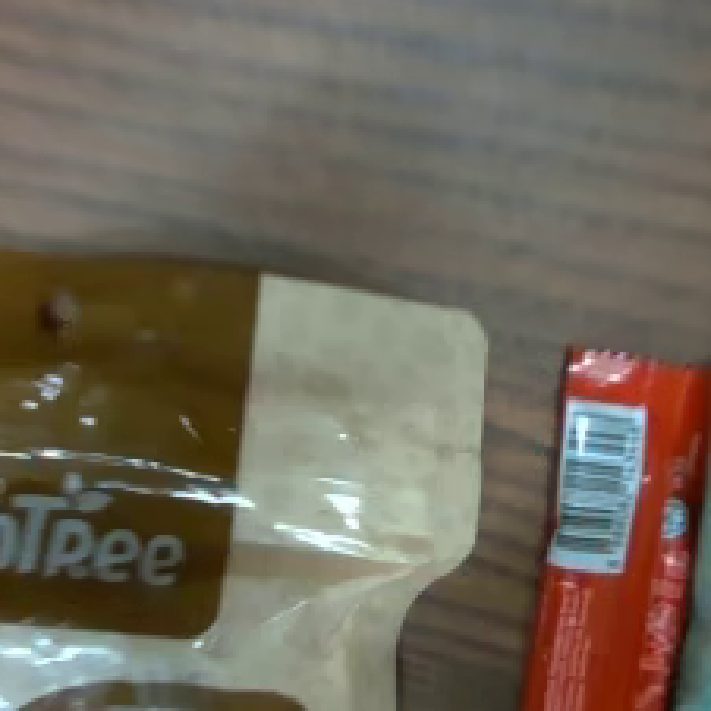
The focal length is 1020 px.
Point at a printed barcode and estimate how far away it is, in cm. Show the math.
Pixel: (605, 426)
Opposite edges: (588, 571), (608, 403)
Span in the image = sqrt((608 - 588)^2 + (571 - 403)^2) = 169 px
True span: about 3.3 cm
Distance = focal length * true span / span in the image = 1020 * 3.3 / 169 = 19.9 cm
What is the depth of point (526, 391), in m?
0.199
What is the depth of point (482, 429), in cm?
19.5
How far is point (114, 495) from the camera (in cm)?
17.5
